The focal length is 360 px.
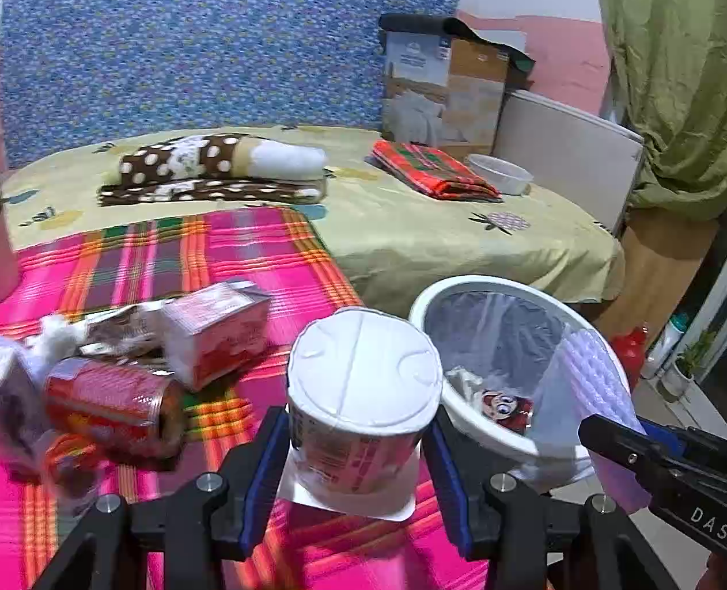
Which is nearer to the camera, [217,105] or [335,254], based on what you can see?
[335,254]

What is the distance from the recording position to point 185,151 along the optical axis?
2.071 feet

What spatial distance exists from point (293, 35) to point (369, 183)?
0.806 meters

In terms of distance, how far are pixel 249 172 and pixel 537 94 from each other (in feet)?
3.805

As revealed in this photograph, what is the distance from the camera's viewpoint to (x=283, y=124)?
1.296 meters

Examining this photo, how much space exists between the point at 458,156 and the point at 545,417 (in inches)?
43.03

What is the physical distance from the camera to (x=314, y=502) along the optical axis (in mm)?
118

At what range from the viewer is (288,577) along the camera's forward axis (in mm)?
133

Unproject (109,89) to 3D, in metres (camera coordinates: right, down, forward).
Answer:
(-0.917, -0.788, 0.896)

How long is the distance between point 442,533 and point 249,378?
0.163m

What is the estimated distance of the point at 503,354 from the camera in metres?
0.437

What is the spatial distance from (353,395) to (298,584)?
0.407 feet

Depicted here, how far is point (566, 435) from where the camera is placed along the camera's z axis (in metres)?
0.323

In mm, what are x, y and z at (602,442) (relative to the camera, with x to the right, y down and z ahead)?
(119, 69, 135)

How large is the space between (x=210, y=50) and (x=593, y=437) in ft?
4.804

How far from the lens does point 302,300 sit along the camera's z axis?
1.053 feet

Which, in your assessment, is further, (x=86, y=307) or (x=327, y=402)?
(x=86, y=307)

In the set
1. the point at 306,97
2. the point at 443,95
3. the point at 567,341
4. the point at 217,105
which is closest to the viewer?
the point at 567,341

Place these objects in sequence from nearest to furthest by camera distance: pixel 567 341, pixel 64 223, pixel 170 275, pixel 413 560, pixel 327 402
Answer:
pixel 327 402 < pixel 413 560 < pixel 567 341 < pixel 170 275 < pixel 64 223

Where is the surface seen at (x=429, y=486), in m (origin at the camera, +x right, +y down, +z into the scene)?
(0.040, 0.114, 0.189)

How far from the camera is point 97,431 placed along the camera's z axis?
0.144m

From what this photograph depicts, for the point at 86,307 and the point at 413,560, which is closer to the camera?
the point at 413,560

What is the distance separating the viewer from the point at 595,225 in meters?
0.919
